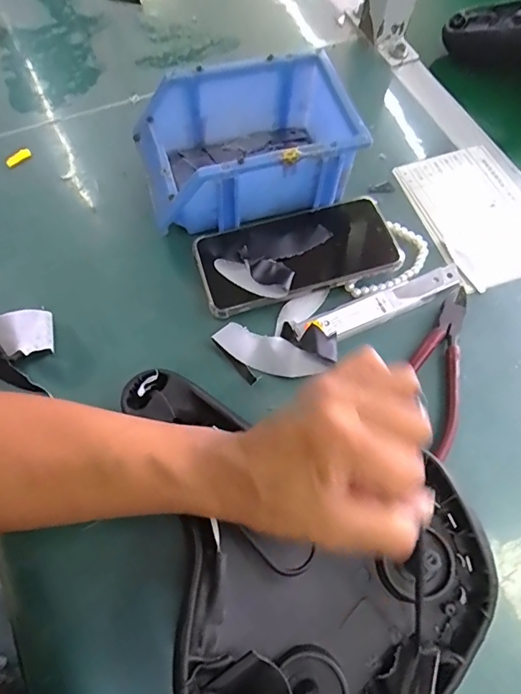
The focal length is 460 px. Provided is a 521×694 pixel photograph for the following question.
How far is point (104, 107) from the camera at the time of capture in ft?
1.593

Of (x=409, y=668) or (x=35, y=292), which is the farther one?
(x=35, y=292)

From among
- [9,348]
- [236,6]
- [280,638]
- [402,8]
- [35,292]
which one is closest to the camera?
[280,638]

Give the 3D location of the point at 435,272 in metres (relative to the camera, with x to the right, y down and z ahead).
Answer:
(0.151, -0.065, 0.393)

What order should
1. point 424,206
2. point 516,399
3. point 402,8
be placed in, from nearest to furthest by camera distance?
point 516,399 < point 424,206 < point 402,8

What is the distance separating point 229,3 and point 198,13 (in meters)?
0.085

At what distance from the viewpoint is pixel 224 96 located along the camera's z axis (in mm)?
416

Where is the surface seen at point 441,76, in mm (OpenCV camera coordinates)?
(229, -343, 577)

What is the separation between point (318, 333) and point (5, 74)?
0.468 metres

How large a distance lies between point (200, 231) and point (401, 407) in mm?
260

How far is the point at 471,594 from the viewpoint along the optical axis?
258mm

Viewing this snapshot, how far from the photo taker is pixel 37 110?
1.532ft

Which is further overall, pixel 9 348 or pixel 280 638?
pixel 9 348

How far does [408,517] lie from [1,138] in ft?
1.667

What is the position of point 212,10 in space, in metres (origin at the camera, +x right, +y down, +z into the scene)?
(-0.121, -0.839, 1.135)

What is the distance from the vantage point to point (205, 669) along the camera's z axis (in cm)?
22.2

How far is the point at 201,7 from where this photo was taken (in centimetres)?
114.8

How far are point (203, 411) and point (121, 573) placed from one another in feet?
0.420

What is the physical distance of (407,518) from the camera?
0.200m

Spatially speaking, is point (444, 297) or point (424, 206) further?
point (424, 206)

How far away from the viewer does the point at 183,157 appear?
0.445 meters

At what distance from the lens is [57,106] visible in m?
0.470

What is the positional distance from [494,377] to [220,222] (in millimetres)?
259
